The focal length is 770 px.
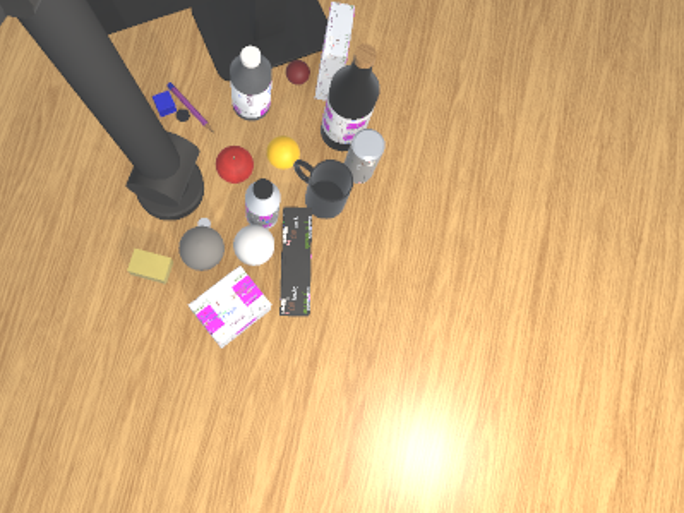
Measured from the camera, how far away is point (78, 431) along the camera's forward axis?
3.958 feet

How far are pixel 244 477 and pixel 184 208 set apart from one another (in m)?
0.437

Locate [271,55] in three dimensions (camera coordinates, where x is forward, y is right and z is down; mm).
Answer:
(1353, -124, -353)

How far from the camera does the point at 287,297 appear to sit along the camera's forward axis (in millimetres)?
1246

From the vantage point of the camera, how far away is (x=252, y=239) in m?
1.227

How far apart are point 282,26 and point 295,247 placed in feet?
1.303

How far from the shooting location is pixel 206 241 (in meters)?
1.214

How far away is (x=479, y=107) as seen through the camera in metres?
1.388

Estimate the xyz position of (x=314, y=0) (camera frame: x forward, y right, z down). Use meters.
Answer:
(1.383, -0.050, -0.461)

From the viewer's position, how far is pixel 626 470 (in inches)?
50.69

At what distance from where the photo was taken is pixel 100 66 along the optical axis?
821mm

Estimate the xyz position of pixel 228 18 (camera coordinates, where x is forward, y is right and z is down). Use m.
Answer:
(1.358, -0.200, -0.422)

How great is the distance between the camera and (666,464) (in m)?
1.297

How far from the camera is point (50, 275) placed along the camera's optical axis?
124.8 cm

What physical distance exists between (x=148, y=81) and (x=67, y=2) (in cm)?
62.3

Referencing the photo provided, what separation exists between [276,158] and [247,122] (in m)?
0.106
